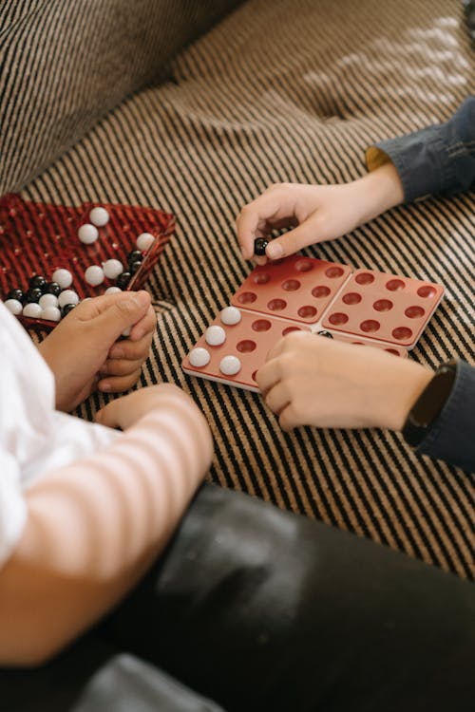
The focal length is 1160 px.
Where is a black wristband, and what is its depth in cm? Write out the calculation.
Position in the image: (429, 403)
Edges: (408, 442), (454, 361)
Apparent span = √((454 - 408)² + (442 - 361)²) = 93 px
Physical span ≈ 5.6 cm
Depth = focal length × physical span / apparent span = 1160 × 5.6 / 93 = 69.8 cm
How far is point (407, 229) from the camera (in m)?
0.900
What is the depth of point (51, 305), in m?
0.852
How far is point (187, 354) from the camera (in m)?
0.805
